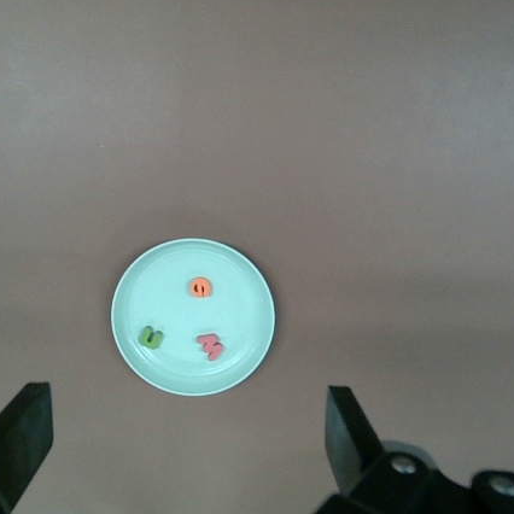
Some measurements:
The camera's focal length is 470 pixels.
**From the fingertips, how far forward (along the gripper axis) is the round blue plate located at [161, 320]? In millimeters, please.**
415 millimeters

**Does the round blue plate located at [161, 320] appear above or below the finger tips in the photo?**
Above

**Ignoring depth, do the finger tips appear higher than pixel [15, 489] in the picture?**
Yes

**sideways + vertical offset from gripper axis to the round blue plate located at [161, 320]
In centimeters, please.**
Left 6 centimeters, down 11 centimeters

